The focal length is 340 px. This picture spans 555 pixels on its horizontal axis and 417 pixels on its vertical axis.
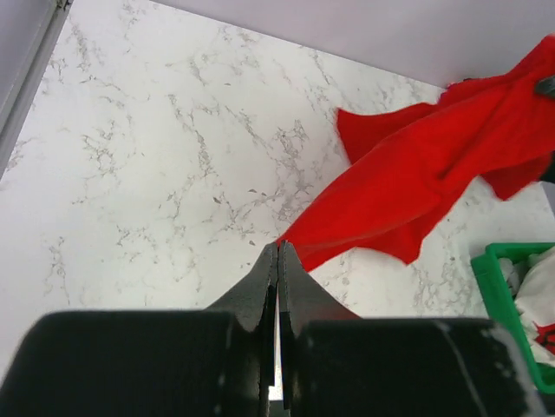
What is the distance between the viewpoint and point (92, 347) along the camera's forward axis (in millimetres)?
32

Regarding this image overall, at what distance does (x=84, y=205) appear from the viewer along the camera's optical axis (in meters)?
0.471

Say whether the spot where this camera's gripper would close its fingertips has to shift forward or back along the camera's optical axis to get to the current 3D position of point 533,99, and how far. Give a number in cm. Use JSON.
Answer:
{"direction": "forward", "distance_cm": 20.3}

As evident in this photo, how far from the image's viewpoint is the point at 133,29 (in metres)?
0.626

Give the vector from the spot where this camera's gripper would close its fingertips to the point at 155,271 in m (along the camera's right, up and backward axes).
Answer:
(-0.173, -0.066, -0.317)

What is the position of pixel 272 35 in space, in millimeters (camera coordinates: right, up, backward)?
(-22, 385, -746)

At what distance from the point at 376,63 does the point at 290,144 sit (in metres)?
0.365

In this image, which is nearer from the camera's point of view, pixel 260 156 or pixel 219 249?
pixel 219 249

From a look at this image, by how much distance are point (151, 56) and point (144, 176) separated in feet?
0.820

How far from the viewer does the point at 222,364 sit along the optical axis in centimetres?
3.5

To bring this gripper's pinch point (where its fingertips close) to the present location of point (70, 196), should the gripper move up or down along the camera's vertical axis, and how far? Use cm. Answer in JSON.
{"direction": "up", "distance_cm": 3.7}

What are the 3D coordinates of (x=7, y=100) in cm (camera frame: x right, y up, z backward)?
(-41.0, 16.3, -50.1)

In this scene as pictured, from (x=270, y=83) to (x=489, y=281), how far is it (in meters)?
0.563

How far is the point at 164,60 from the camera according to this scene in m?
0.621

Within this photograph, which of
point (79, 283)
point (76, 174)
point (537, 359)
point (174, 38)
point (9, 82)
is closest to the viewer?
point (79, 283)

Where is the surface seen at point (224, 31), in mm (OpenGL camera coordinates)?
(-121, 370, -702)

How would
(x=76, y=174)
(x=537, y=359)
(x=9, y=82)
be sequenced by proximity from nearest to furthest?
(x=76, y=174) → (x=9, y=82) → (x=537, y=359)

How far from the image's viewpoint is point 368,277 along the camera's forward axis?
57.4 cm

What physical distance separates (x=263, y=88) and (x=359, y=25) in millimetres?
263

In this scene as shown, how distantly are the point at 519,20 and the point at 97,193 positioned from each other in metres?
0.889

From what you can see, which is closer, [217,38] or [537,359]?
[537,359]

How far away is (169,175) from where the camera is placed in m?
0.531

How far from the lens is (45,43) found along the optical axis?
1.886 ft

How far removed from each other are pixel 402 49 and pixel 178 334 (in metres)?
0.891

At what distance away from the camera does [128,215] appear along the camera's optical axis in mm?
485

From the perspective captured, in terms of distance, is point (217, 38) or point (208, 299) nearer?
point (208, 299)

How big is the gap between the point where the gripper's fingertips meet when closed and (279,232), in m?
0.404
